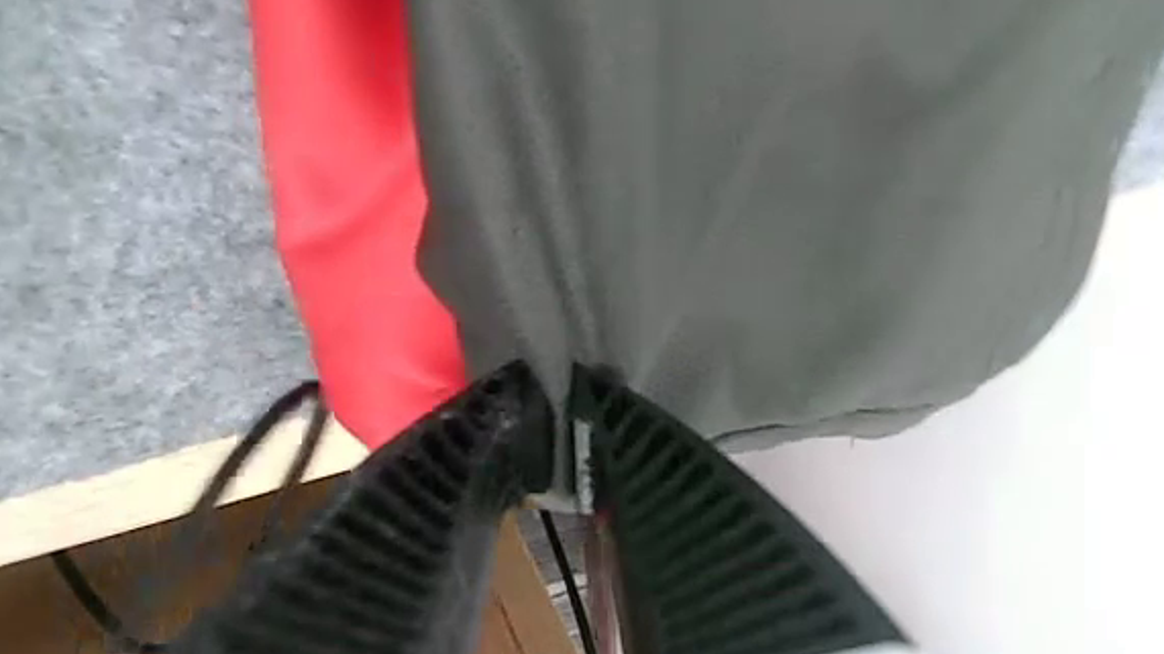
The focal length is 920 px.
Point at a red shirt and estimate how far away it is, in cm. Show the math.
Location: (331, 100)
Opposite edges: (259, 123), (411, 108)
Size in pixels = √((411 - 259)² + (123 - 108)²) = 153 px
Actual size ≈ 2.6 cm
Depth = focal length × actual size / size in pixels = 920 × 2.6 / 153 = 15.6 cm
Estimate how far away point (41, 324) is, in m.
0.156
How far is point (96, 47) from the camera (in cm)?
14.4
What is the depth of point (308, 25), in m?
0.144
